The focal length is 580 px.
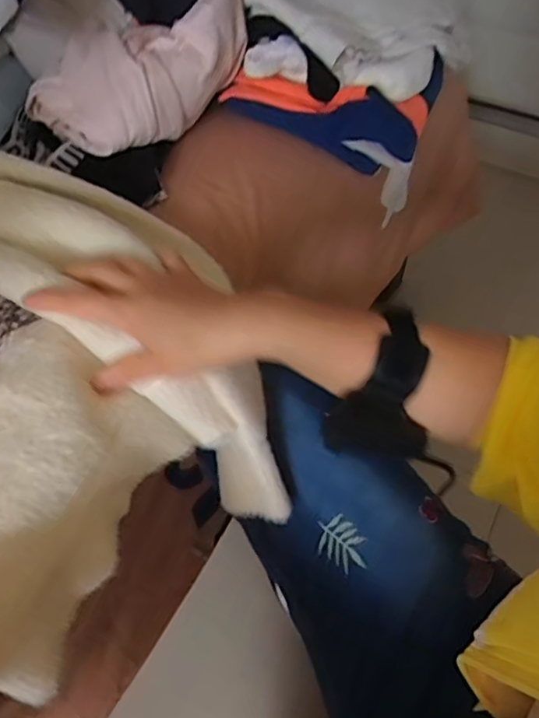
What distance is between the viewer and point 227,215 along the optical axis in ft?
1.812

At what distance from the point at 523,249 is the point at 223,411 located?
4.604 ft

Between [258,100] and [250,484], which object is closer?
[250,484]

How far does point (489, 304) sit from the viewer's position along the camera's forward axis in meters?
1.730

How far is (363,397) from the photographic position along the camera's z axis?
1.317 ft

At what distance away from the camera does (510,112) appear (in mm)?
1470

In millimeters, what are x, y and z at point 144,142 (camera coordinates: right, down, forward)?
(-117, -203, 553)

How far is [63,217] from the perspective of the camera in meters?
0.456

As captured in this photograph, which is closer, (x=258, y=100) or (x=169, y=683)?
(x=258, y=100)

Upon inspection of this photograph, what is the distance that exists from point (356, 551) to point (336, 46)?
48.1 centimetres

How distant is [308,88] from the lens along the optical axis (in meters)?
0.614

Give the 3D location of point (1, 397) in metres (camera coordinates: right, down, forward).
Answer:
(-0.177, 0.026, 0.387)

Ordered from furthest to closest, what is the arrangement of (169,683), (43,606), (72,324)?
1. (169,683)
2. (72,324)
3. (43,606)

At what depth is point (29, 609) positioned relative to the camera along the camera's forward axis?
364mm

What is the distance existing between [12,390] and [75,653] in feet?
0.895

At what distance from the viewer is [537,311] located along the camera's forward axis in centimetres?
168.8

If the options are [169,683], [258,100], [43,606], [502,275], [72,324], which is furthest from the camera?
[502,275]

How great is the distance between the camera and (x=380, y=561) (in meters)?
0.444

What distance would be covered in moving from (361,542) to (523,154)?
134.2 cm

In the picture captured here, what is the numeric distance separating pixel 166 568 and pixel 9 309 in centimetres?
30.5

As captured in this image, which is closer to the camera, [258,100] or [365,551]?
[365,551]

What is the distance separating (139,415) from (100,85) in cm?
30.8

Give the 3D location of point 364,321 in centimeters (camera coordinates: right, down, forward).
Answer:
(6.4, -2.5, 39.2)
